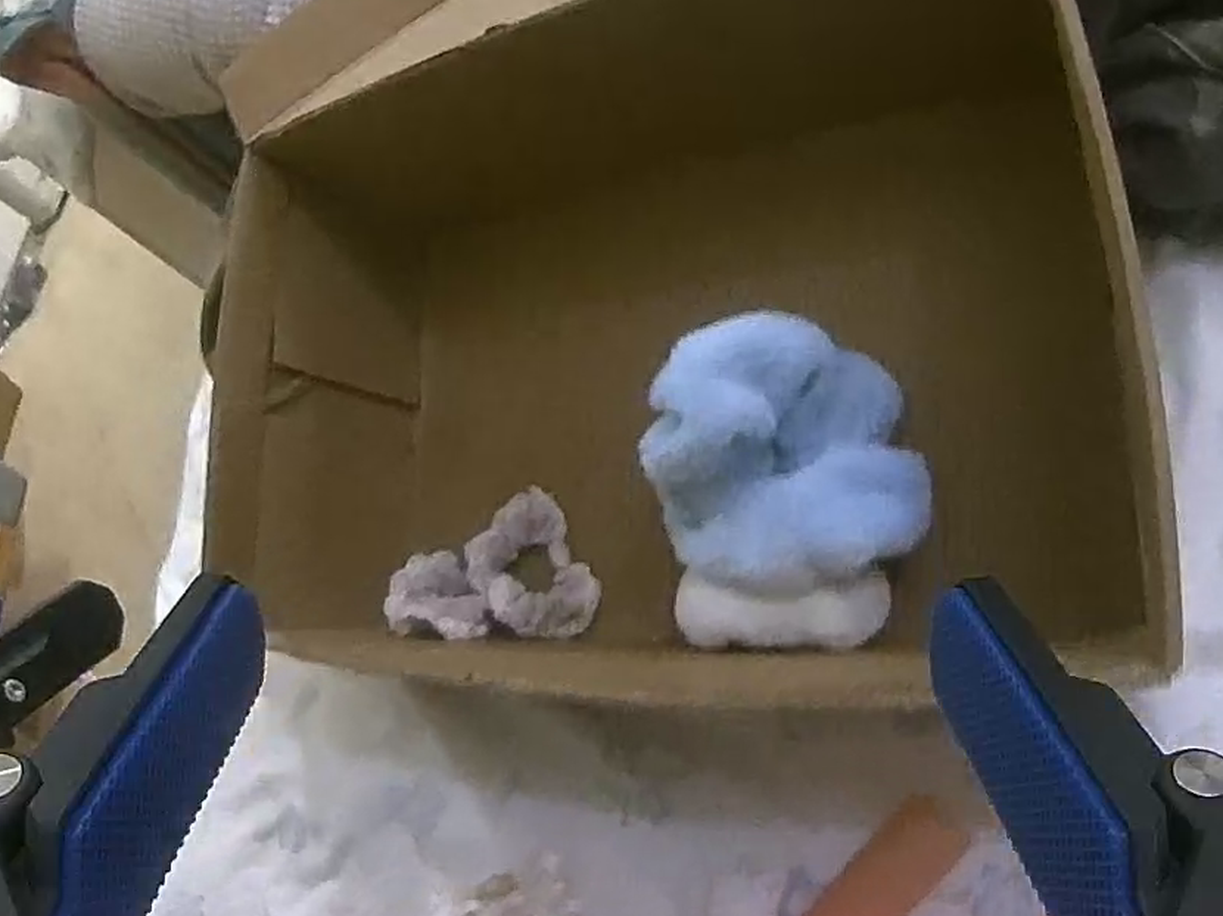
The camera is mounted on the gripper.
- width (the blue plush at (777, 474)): 2.9 inches
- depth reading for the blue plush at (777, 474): 9.4 inches
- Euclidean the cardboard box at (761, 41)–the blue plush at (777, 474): 5.0 inches
